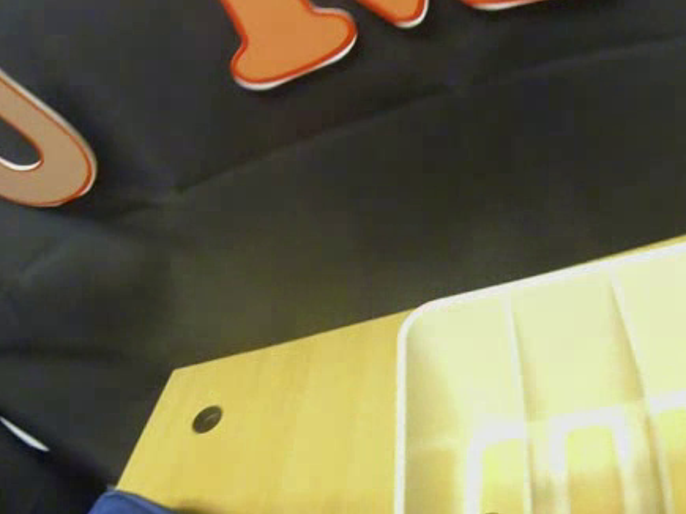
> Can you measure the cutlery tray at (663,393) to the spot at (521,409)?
14.1 centimeters
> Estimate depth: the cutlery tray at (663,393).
38.2 centimeters
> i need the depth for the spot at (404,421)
34.0 centimeters
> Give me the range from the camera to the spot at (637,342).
35.9 centimeters
